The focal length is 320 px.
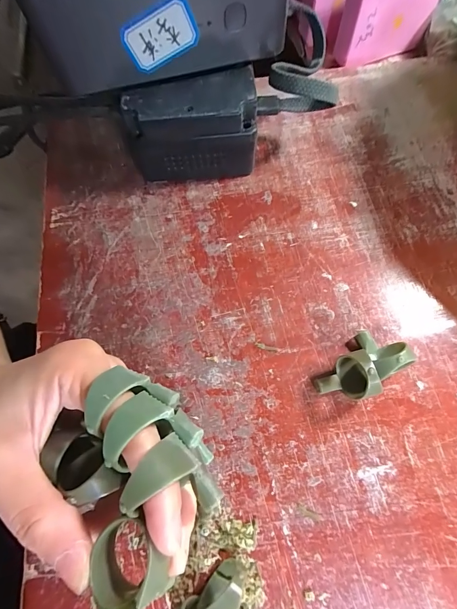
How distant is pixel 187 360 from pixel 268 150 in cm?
16.2

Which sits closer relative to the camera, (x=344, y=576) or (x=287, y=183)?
(x=344, y=576)

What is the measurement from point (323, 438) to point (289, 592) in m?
0.072

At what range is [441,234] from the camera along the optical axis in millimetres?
208

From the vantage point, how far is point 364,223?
21.3 centimetres

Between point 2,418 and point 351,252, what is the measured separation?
7.86 inches

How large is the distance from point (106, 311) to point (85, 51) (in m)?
0.138

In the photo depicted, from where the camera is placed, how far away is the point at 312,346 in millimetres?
185

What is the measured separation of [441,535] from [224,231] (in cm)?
20.4

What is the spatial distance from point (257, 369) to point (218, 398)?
0.027 m

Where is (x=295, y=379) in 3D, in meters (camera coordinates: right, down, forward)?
(0.038, 0.044, 0.179)

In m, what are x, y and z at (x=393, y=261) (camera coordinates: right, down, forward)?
(0.105, -0.026, 0.202)

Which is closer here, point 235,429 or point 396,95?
point 235,429

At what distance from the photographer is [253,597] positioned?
0.465 feet

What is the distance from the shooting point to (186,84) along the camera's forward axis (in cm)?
19.4

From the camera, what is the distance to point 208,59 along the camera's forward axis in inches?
7.48

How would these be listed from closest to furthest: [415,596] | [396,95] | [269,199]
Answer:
[415,596] < [269,199] < [396,95]

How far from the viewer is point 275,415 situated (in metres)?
0.172

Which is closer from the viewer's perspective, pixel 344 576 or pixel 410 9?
pixel 344 576

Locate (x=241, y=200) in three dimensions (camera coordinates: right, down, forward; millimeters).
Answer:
(10, -70, 224)

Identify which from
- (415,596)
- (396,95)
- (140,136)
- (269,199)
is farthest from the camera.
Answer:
(396,95)

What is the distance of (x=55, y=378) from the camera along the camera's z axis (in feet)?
0.407

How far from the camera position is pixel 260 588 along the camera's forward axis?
14.3 cm
